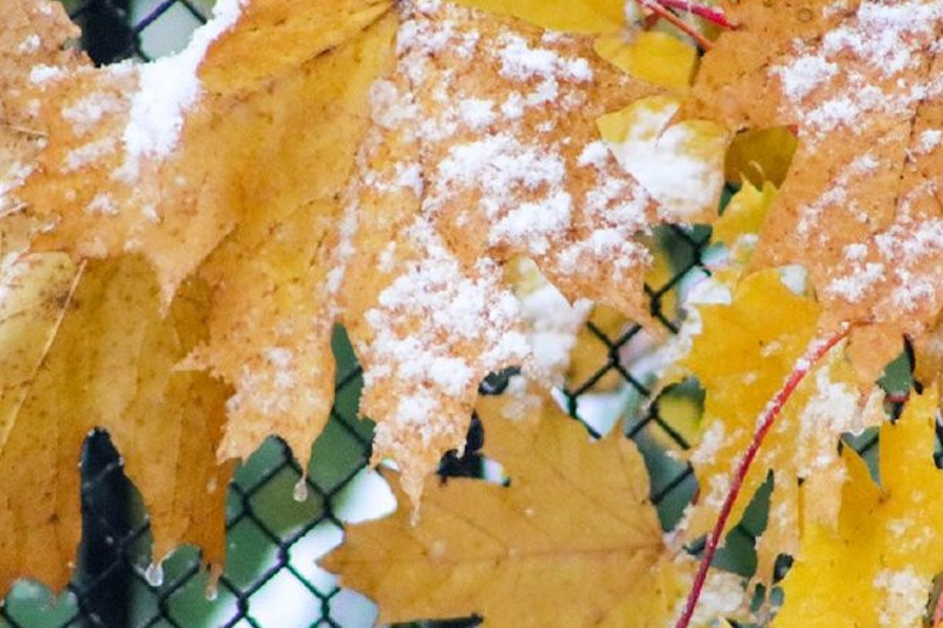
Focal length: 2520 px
**What distance is the spot at pixel (x=427, y=421) from the camera at? Measure in metres. Digits only.**
0.478

**Who's closer to the camera, the spot at pixel (x=832, y=185) or the spot at pixel (x=158, y=366)?**
spot at pixel (x=832, y=185)

**For this image, determine the depth of the maple leaf located at (x=358, y=196). Measure in metres. Digits only.**
0.499

**How far is the spot at pixel (x=312, y=382) from me, looking through this camera? Measure in metres. Digits only.**
0.488

**If I drew a straight line from the spot at pixel (x=427, y=421) to the maple leaf located at (x=358, y=196), how long would it be? Measure in metres. Digits only.**
0.050

